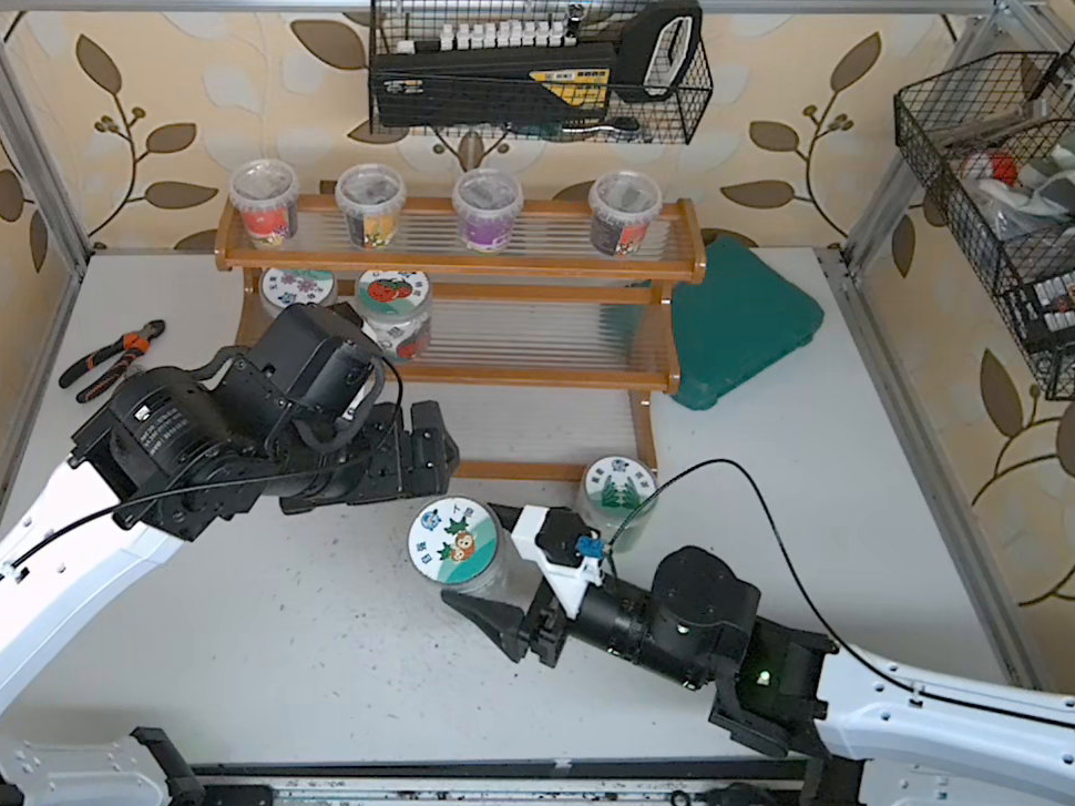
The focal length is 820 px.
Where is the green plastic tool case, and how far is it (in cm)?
(734, 320), 76.4 cm
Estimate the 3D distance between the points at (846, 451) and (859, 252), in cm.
36.4
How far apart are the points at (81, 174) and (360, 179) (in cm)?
55.1
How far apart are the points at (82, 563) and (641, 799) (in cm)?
63.3
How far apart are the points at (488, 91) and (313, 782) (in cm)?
70.6
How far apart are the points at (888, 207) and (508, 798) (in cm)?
95.2
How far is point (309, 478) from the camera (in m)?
0.51
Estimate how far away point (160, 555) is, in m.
0.42
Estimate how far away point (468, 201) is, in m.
0.79
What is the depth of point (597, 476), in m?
0.90
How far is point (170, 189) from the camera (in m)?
1.17
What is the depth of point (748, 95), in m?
1.05
